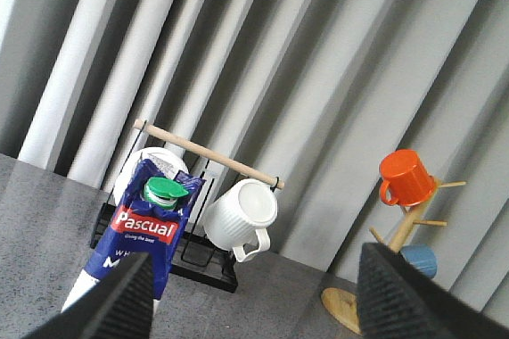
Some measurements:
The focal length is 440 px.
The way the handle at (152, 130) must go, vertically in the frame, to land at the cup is down.
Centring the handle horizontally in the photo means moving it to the right.
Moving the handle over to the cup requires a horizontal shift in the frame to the right.
